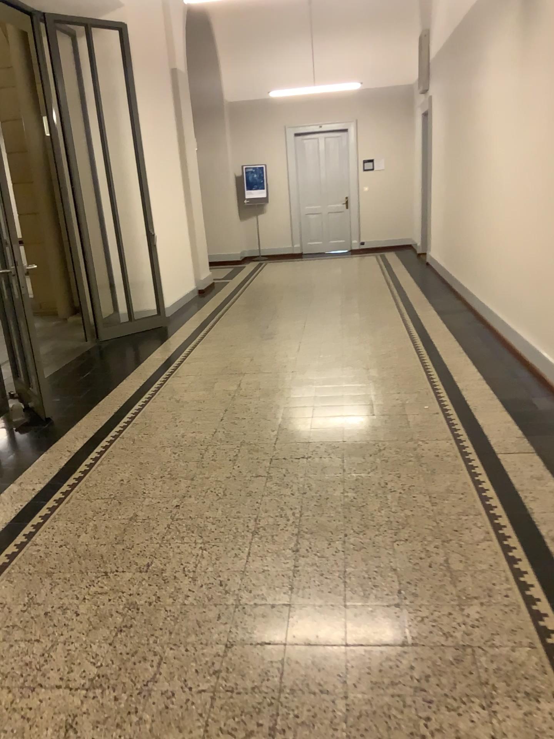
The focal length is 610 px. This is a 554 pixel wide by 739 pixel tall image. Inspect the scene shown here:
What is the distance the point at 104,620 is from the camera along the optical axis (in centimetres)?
221

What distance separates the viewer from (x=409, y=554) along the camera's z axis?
2.46 meters

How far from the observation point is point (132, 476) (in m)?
3.34

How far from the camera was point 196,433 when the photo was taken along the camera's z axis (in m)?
3.84

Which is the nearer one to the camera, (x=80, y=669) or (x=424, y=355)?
(x=80, y=669)

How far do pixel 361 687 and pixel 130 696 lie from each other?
2.32 feet

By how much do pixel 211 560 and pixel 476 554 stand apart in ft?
3.50

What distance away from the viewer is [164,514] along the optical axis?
9.59 ft

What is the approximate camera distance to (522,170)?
4539mm

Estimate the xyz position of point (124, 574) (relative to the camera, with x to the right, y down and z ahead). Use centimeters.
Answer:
(-61, 86, 247)

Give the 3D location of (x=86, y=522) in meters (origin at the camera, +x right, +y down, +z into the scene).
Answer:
(-0.89, 0.76, 2.88)

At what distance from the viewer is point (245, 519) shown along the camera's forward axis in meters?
2.82

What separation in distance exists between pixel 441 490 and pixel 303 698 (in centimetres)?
137

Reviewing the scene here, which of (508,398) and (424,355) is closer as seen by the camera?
(508,398)

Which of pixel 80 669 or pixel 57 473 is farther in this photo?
pixel 57 473

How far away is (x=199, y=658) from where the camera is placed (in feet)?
6.59

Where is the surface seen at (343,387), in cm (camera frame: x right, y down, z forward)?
(49, 18, 443)

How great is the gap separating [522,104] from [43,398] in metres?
4.17

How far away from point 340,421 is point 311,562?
147 cm

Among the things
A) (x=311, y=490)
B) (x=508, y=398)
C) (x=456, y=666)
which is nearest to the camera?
(x=456, y=666)

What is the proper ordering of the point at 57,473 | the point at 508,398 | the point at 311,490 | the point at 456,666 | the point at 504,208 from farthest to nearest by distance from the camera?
the point at 504,208, the point at 508,398, the point at 57,473, the point at 311,490, the point at 456,666

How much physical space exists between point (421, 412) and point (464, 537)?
1.42 m

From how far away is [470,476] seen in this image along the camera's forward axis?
304cm
